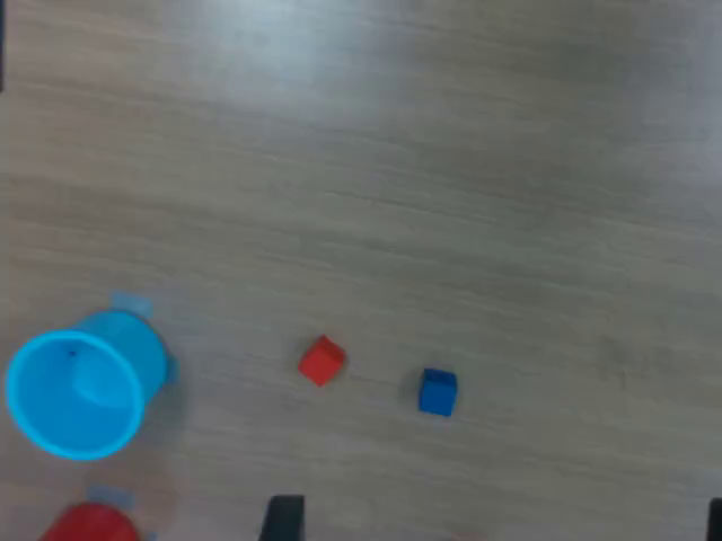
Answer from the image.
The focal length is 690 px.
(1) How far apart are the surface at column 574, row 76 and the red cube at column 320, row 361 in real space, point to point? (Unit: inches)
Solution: 10.8in
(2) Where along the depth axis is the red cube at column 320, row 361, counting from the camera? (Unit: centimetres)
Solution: 52.3cm
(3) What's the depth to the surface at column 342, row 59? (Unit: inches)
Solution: 19.3in
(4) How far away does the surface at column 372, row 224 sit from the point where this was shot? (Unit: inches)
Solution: 20.5in
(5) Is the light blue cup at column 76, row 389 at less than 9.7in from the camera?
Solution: No
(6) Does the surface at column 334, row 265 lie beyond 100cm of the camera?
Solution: No
